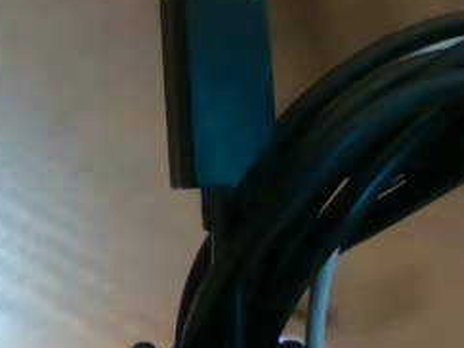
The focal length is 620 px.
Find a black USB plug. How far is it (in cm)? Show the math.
Pixel: (212, 4)
Edges: (162, 48), (267, 42)
Size in the image = √((267 − 162)² + (48 − 42)²) = 105 px
True size ≈ 1.7 cm
Distance from the camera = focal length × true size / size in the image = 620 × 1.7 / 105 = 10.0 cm
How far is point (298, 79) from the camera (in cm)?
22.1
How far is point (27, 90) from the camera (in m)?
0.198
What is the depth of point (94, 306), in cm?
22.8
